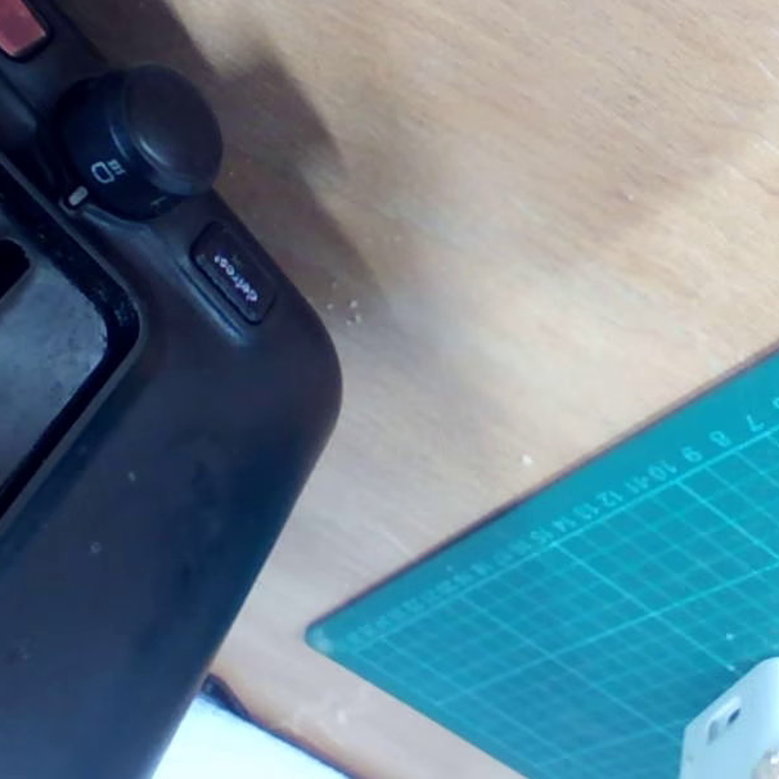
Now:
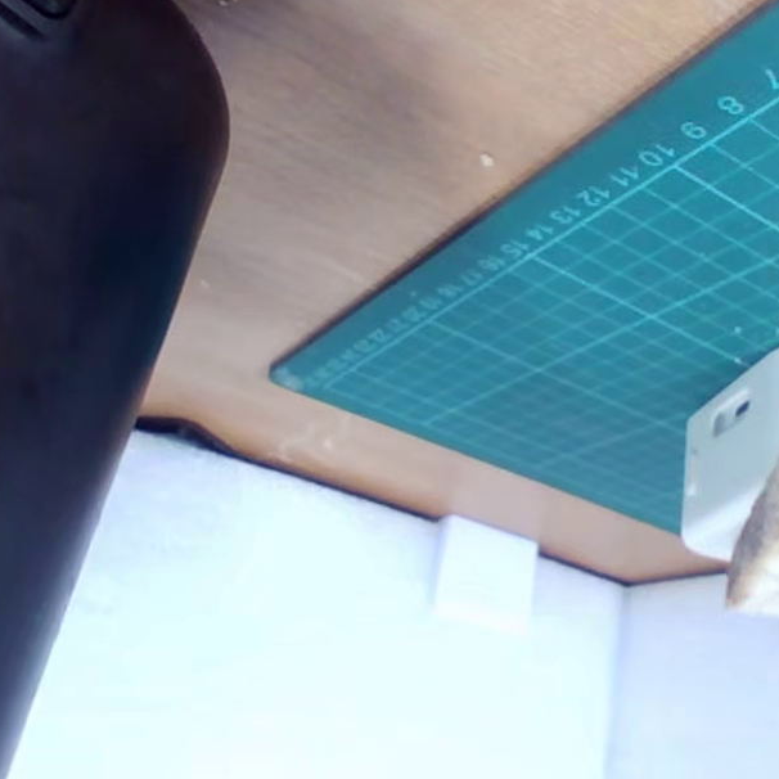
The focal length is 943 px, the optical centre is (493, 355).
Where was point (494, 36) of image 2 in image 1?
[544, 368]
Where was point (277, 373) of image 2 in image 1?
[312, 634]
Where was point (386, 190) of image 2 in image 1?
[442, 475]
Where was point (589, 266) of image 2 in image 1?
[603, 560]
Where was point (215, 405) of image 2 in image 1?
[245, 662]
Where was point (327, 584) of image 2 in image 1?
out of view
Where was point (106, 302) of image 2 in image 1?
[240, 521]
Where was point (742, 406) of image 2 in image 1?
[733, 714]
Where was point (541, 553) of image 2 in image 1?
out of view
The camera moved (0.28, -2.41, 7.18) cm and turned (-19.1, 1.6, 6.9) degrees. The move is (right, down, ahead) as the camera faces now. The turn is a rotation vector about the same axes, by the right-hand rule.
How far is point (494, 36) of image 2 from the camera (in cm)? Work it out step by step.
In image 1: (544, 368)
Lens distortion: small
Corrected for the turn = (544, 368) rotated by (19.1, -1.6, -6.9) degrees = (501, 39)
Shift in x = 501 - 494 = 7 px, too small to triangulate
Depth ~ 27.0 cm
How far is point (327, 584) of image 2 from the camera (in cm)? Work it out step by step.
In image 1: out of view, so can't triangulate
Depth ~ 62.4 cm
